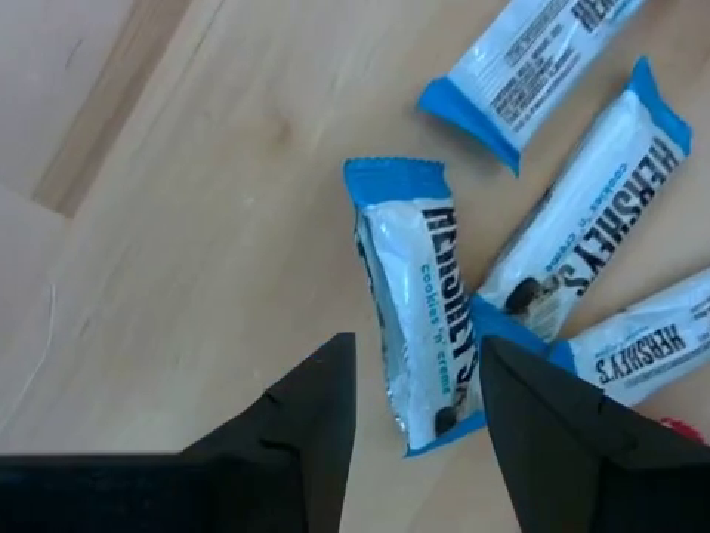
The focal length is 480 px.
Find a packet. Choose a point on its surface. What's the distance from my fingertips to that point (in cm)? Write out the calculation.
Where the fingertips would meet: at (421, 354), depth ≈ 11.0 cm
Packet: at (633, 148), depth ≈ 13.8 cm
Forward = object depth - fingertip depth = 13.8 - 11.0 = 2.8 cm
Right of the fingertips ≈ 6.4 cm
Down from the fingertips ≈ -5.4 cm
Distance = sqrt(forward^2 + right^2 + down^2) = sqrt(2.8^2 + 6.4^2 + (-5.4)^2) = 8.8 cm
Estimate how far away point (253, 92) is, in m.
0.12
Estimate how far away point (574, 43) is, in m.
0.13
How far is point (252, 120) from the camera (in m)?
0.12
